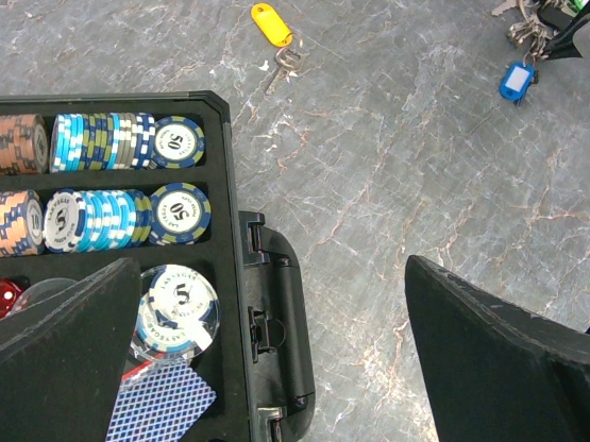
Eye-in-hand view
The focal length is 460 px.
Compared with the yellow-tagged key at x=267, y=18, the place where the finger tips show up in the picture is lower.
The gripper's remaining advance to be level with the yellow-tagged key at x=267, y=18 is 31.2 cm.
